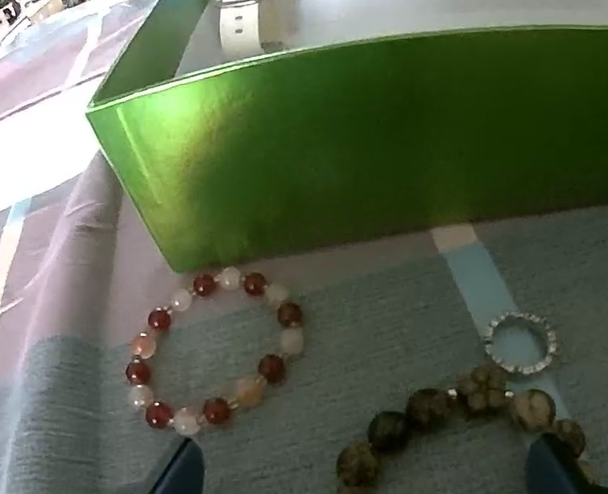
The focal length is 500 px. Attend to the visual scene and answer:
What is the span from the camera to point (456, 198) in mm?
160

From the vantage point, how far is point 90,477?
12.8 cm

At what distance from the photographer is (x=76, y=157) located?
26.5cm

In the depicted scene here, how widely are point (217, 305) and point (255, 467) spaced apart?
2.35 inches

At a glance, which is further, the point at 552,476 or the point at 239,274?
the point at 239,274

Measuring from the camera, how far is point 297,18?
30.0cm

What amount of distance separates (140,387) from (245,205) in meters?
0.07

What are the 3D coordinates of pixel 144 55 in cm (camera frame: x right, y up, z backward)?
(-6.3, 7.5, -17.6)

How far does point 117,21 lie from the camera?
1.492 feet

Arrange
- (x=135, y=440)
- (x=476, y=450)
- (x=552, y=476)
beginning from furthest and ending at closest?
1. (x=135, y=440)
2. (x=476, y=450)
3. (x=552, y=476)

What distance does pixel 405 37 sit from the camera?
0.388ft

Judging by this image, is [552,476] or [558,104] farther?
[558,104]

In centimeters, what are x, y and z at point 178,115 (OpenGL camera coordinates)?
(-3.5, 3.7, -13.2)

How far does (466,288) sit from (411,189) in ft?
0.12

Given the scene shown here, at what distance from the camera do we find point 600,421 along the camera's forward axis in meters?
0.11

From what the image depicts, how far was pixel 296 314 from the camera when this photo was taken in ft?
0.50

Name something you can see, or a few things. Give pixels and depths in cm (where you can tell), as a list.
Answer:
- green box (443, 120): 13.7 cm
- silver ring (519, 343)
- red-and-white bead bracelet (213, 354)
- brown bead bracelet (454, 491)

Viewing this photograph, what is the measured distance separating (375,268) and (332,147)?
4.5 cm
